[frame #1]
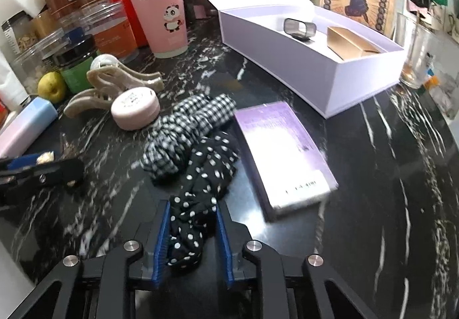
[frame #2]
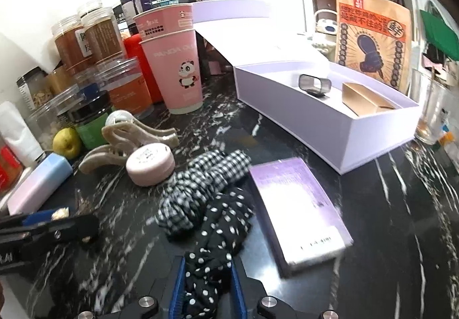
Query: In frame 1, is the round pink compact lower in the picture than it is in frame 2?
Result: no
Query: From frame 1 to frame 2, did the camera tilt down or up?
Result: up
